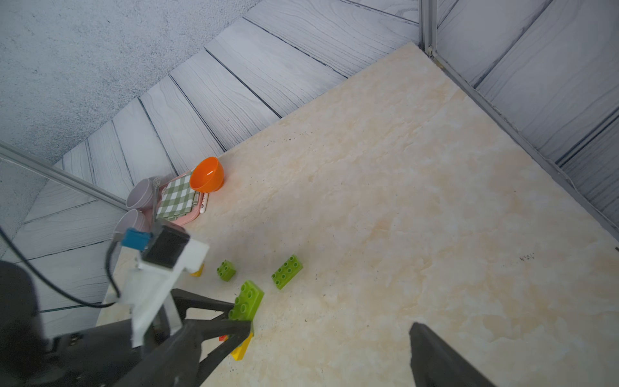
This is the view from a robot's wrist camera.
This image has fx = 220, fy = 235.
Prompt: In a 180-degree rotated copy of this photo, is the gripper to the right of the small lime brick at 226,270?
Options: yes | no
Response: no

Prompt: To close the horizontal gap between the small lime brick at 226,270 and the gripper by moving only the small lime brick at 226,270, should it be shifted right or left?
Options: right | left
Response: right

